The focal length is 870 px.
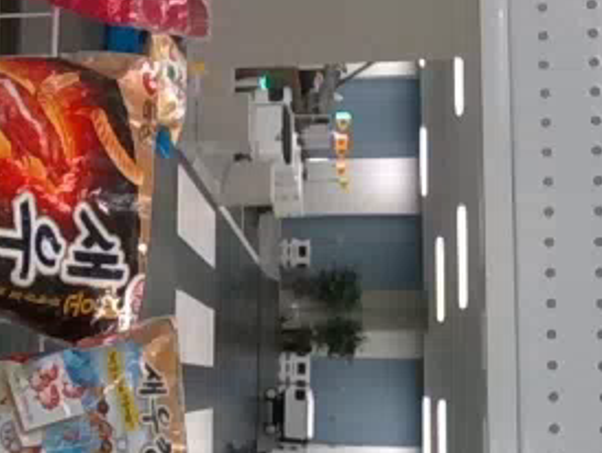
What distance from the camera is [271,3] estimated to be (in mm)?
2097

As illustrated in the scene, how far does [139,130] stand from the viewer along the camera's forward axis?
0.47 meters

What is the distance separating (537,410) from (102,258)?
0.776 ft

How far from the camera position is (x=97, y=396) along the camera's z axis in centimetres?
41.1

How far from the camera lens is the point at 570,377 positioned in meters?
0.46

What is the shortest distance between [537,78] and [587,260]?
0.10 metres

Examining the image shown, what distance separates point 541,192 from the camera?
0.48 metres

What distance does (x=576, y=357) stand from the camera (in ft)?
1.51

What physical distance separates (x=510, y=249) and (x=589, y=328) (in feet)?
0.18

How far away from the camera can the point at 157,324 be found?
17.57 inches

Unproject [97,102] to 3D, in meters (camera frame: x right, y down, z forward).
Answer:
(-0.107, -0.065, 0.449)

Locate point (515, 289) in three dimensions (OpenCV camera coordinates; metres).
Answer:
(0.109, 0.033, 0.468)

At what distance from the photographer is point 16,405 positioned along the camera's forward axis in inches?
15.49

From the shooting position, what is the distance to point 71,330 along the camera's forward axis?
1.451 feet

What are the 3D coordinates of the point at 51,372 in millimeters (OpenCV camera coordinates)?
(-122, 72, 410)
